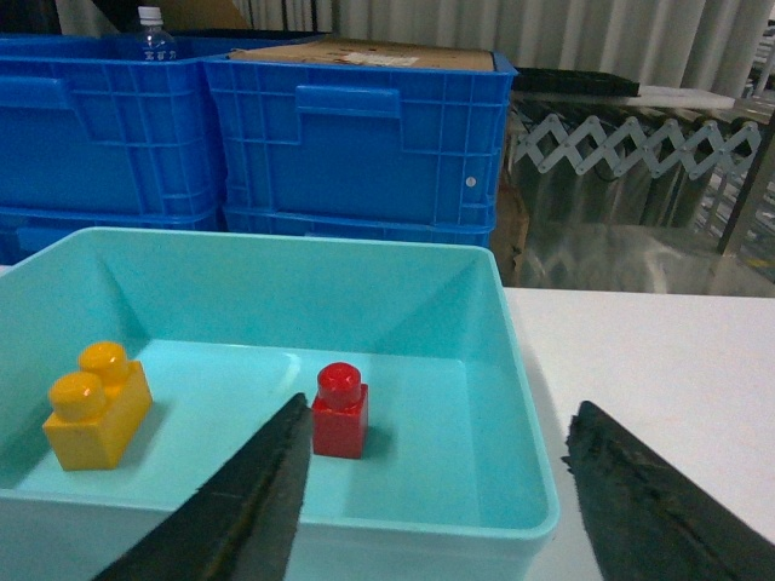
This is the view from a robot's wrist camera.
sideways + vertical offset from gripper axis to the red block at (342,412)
The sideways and vertical offset from the gripper's axis to the red block at (342,412) is 4.3 cm to the left and 12.9 cm down.
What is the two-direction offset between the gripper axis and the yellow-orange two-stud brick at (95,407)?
It's 18.2 cm to the left and 11.8 cm down in the gripper's frame.
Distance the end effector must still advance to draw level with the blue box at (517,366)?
11.1 cm or so.
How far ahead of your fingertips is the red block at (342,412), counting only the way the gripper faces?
About 13.8 cm, forward only.
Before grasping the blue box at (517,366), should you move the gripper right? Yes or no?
Yes
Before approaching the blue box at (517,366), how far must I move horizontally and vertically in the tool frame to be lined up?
The sideways and vertical offset from the gripper's axis to the blue box at (517,366) is 4.7 cm to the right and 7.3 cm down.
